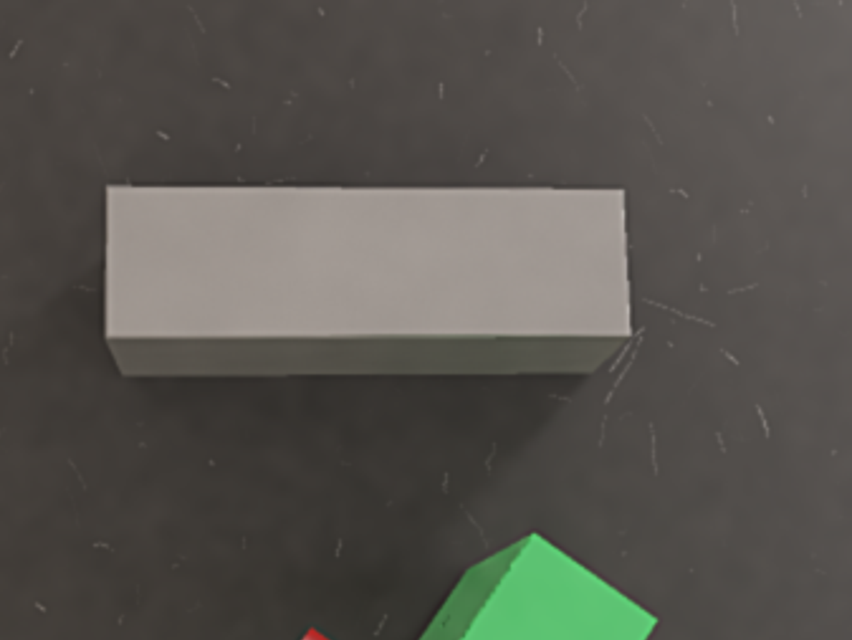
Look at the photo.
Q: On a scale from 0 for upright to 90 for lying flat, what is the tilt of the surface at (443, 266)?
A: 90 deg
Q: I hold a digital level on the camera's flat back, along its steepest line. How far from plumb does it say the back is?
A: 74 deg
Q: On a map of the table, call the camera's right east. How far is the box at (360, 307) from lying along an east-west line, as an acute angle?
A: 2 deg
